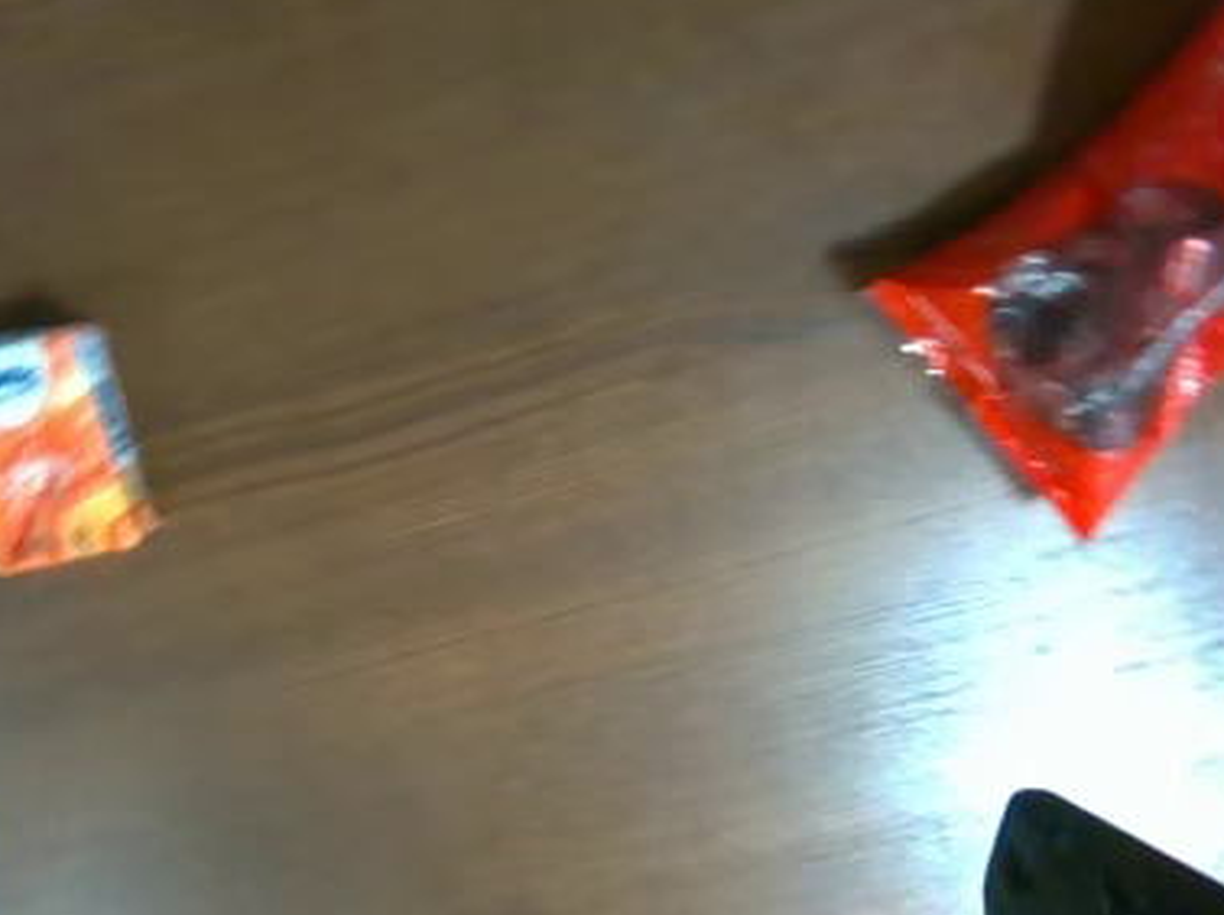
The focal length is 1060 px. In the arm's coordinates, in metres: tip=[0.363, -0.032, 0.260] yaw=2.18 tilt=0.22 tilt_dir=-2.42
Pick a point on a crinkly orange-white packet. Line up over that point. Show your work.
Crinkly orange-white packet: at (24, 397)
Spot straight below the gripper: (506, 398)
Gap right in the picture ~ -0.157 m
Gap up in the picture ~ 0.002 m
Picture right, in the arm's axes = (cos(yaw), sin(yaw)) = (cos(2.18), sin(2.18)) = (-0.572, 0.820)
Picture up, in the arm's axes = (-sin(yaw), cos(yaw)) = (-0.820, -0.572)
Move = gap right * picture right + gap up * picture up = -0.157 * (-0.572, 0.820) + 0.002 * (-0.820, -0.572) = (0.088, -0.130) m
New position = tip + move = (0.363, -0.032) + (0.088, -0.130) = (0.451, -0.162) m
Distance to move = sqrt(0.088**2 + (-0.130)**2) = 0.157 m
Lined up already (within 0.02 m)? 0.157 >= 0.02, so no
